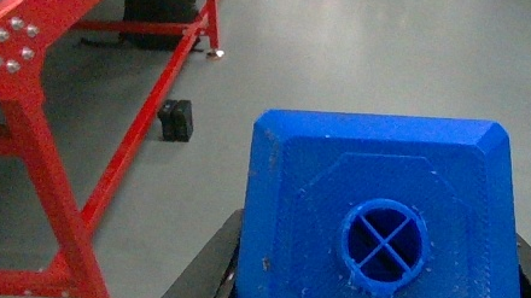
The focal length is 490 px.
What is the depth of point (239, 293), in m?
0.07
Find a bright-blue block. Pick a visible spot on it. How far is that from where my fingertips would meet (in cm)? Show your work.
Where the fingertips would meet: at (368, 217), depth ≈ 10.0 cm
Bright-blue block: at (378, 272), depth ≈ 7.2 cm
Ahead = object depth - fingertip depth = 7.2 - 10.0 = -2.8 cm
Right of the fingertips ≈ -0.1 cm
Down from the fingertips ≈ 0.2 cm
Total distance = sqrt(ahead^2 + right^2 + down^2) = sqrt((-2.8)^2 + (-0.1)^2 + 0.2^2) = 2.8 cm
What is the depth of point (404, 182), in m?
0.07
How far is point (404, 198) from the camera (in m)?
0.07
